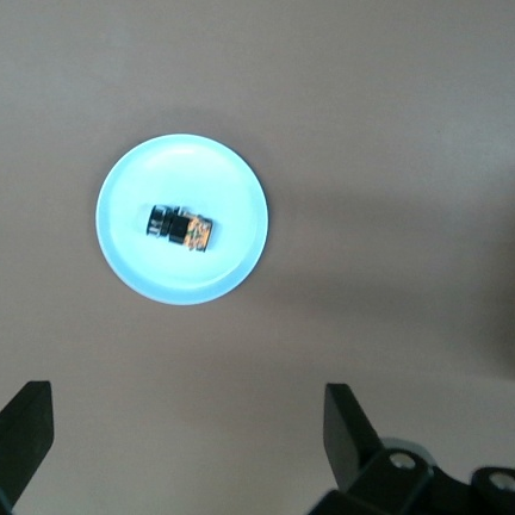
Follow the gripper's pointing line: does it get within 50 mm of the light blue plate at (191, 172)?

no

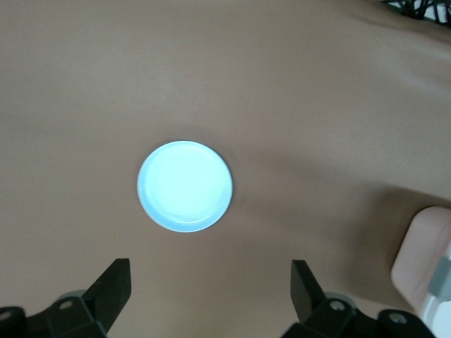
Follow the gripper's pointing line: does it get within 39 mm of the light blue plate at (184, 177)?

no

